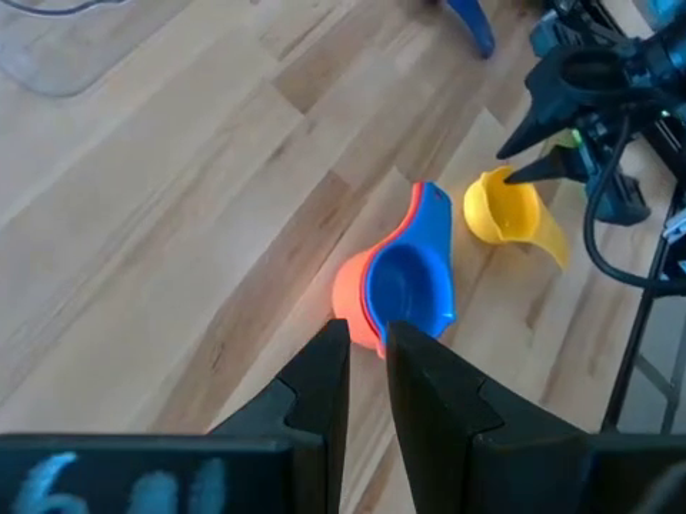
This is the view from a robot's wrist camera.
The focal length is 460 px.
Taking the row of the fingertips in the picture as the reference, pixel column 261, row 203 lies above it.
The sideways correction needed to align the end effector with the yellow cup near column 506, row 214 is 0.16 meters to the right.
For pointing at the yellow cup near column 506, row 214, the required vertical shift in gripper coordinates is down.
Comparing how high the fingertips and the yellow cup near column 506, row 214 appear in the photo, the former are lower.
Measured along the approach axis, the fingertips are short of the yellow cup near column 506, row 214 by 0.35 meters.
